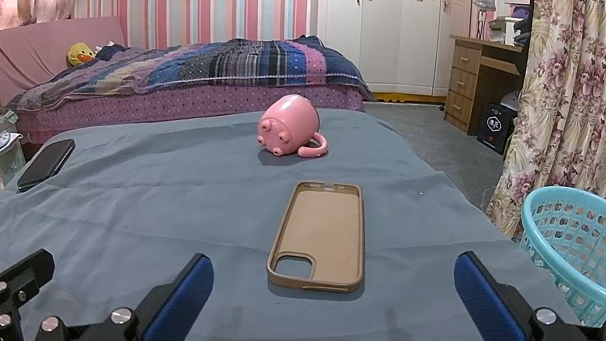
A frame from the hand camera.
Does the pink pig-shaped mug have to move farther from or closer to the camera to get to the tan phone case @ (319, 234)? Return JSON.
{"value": "closer"}
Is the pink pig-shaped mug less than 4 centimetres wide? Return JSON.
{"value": false}
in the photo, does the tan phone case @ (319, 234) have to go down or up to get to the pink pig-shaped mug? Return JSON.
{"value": "up"}
